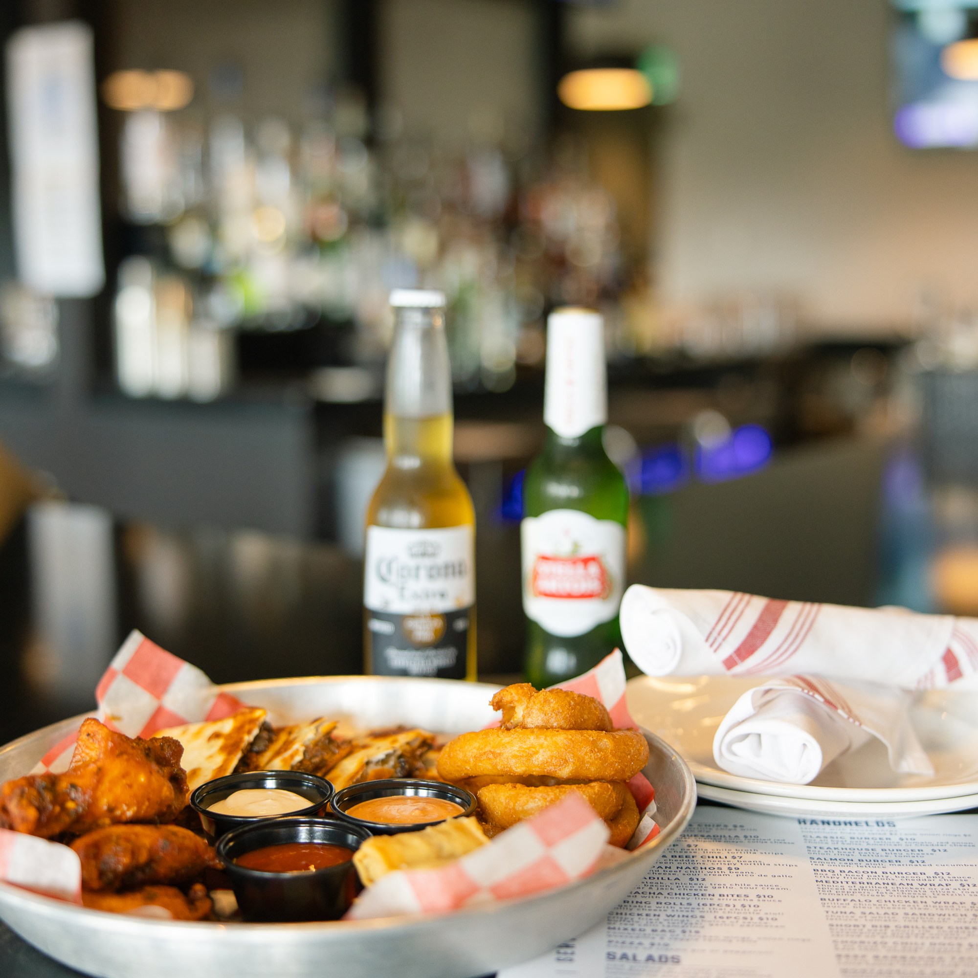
Estimate the distance between the camera and the green glass bottle at (x=573, y=511).
94 centimetres.
I'd like the distance from the camera to the rolled white napkin at (x=814, y=728).
81 centimetres.
Checking: how far is the spot at (x=698, y=729) from my camera right now?
89 centimetres.
Give me the range from the camera to the onion ring at (x=545, y=755).
76 centimetres.
When you look at this photo, can you tell me which of the two, the spot at (x=558, y=780) or the spot at (x=553, y=495), is positioned farther away from the camera that took it?
The spot at (x=553, y=495).
